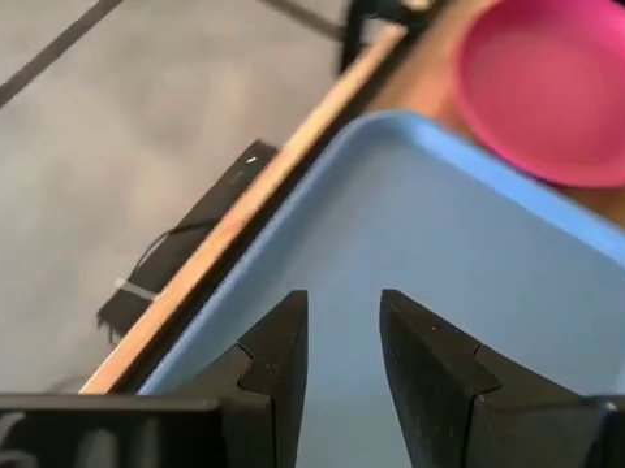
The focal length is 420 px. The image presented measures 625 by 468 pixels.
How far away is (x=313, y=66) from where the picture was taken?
60.80 inches

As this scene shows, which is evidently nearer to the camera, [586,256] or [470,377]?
[470,377]

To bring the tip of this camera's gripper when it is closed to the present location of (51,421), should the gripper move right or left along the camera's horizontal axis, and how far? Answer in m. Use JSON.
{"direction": "left", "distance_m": 0.031}

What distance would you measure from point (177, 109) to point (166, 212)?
0.39 metres

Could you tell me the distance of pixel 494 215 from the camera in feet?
1.39

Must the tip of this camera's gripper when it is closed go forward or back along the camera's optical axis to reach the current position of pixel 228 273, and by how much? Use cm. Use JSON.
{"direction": "forward", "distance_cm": 27.7}

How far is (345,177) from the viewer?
43.3 centimetres

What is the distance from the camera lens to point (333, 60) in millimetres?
1557

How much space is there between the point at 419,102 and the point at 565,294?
24.9 centimetres

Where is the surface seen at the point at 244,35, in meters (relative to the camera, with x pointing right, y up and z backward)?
(-0.260, 0.753, -1.597)

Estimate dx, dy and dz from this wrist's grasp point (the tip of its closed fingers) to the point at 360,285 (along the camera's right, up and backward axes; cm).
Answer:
(3.5, -2.8, -28.8)

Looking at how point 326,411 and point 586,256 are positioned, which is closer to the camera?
point 326,411

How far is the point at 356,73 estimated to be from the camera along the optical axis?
0.47m

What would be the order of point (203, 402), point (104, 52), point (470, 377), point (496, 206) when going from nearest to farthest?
point (203, 402) → point (470, 377) → point (496, 206) → point (104, 52)

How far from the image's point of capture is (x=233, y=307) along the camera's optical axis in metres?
0.38

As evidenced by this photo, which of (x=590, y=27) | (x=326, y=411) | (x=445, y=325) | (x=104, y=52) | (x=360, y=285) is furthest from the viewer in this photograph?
(x=104, y=52)

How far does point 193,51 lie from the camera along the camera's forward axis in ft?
5.13

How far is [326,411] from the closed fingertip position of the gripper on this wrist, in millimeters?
283

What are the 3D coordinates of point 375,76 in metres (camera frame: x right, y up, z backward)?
(0.070, 0.177, -0.472)

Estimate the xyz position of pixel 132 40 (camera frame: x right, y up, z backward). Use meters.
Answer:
(-0.680, 0.729, -1.581)

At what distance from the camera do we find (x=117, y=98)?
1483mm

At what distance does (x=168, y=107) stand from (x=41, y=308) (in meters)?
0.77

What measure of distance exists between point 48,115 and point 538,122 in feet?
5.11

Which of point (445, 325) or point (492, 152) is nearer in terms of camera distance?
point (445, 325)

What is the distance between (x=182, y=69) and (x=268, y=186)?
51.78 inches

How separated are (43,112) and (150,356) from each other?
1.46 m

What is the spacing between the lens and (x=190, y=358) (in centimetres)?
36.0
